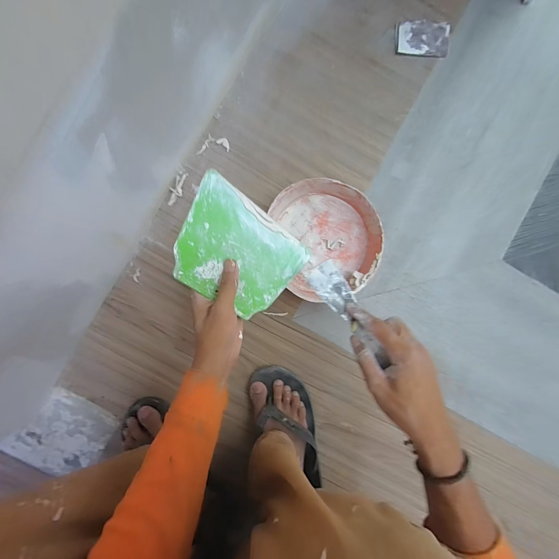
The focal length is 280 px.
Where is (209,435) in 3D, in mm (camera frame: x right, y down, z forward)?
(-77, 171, 312)

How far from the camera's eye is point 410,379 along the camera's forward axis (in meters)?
0.300

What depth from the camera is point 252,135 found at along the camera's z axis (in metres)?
0.535

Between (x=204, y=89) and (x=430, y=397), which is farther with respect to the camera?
(x=204, y=89)

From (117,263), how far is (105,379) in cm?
21.5

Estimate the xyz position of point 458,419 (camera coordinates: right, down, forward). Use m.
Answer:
(0.348, 0.273, 0.552)

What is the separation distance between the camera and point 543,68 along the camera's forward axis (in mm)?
569

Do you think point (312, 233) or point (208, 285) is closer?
point (208, 285)

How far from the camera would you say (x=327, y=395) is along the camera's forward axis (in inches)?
21.06

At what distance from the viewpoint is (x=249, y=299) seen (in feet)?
1.194

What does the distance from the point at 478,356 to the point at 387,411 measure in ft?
1.246

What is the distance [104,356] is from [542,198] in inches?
35.60

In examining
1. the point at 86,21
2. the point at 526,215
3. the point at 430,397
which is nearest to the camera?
the point at 86,21

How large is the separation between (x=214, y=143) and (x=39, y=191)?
325mm

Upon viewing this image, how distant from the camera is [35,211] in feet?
0.908

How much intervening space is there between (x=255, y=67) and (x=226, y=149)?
0.542 feet

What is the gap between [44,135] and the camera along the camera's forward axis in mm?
243

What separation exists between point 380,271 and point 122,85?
0.474 meters

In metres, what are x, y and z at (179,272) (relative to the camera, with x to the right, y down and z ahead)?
(-0.114, -0.008, 0.324)

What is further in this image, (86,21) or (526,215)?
(526,215)

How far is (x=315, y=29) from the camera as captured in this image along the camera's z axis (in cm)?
54.2

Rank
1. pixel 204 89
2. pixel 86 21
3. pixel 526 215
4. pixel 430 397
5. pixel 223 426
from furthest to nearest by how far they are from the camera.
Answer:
pixel 526 215 > pixel 223 426 > pixel 204 89 > pixel 430 397 > pixel 86 21

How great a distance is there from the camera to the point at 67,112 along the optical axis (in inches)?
9.97
